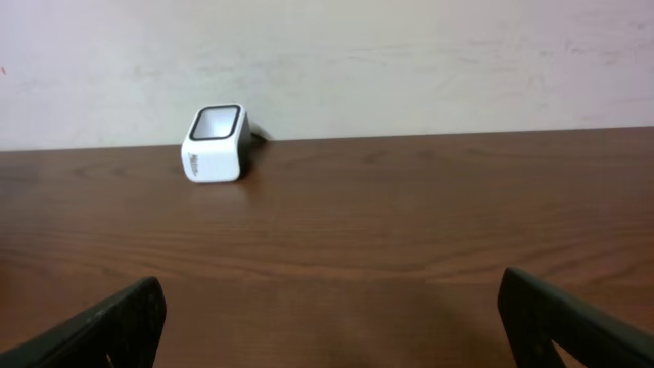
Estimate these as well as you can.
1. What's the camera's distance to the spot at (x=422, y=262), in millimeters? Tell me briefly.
Maybe 323 mm.
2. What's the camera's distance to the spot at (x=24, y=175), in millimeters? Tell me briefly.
Maybe 600 mm.
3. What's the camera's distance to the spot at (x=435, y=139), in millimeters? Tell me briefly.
Maybe 558 mm.
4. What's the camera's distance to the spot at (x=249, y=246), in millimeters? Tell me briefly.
Maybe 368 mm.
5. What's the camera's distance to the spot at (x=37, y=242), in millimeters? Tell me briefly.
Maybe 415 mm.
